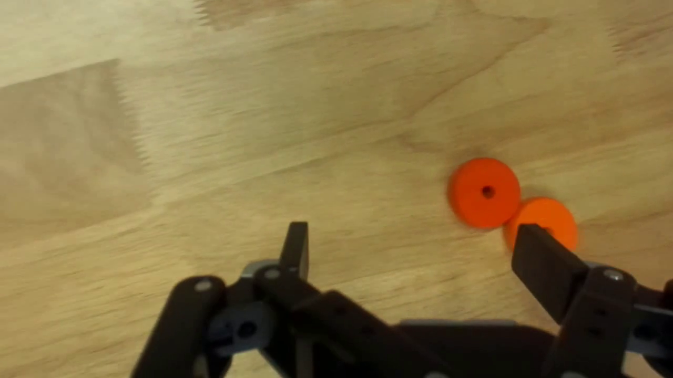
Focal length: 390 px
How far is pixel (450, 134) from me, looking through this camera? Use cm. A rough figure will do. -> 21 centimeters
How far is pixel (595, 155) from me, looking through this camera? Use cm. A rough figure will do. -> 22 centimeters
How far is pixel (248, 112) from me, looking through this camera? Use cm. A rough figure will do. -> 20 centimeters
How far is pixel (200, 114) from me, looking through this camera? Use cm. A rough figure will do. -> 19 centimeters
